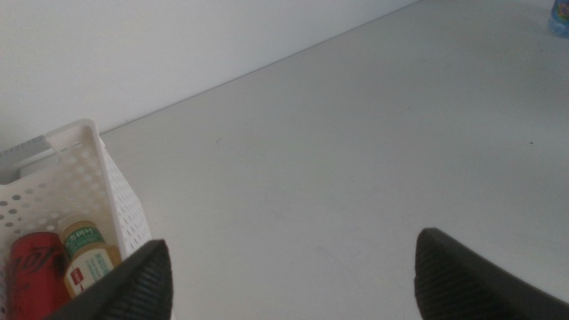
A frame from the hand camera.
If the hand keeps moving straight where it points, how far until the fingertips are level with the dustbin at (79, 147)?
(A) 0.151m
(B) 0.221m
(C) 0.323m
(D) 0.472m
C
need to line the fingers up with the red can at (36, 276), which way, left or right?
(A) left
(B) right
A
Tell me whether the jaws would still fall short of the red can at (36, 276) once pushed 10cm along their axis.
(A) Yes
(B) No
A
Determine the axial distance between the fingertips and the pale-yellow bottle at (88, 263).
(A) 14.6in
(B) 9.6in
B
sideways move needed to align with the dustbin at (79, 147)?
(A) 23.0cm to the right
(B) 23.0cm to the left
B
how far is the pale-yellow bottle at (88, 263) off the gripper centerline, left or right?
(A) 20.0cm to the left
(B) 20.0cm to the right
A
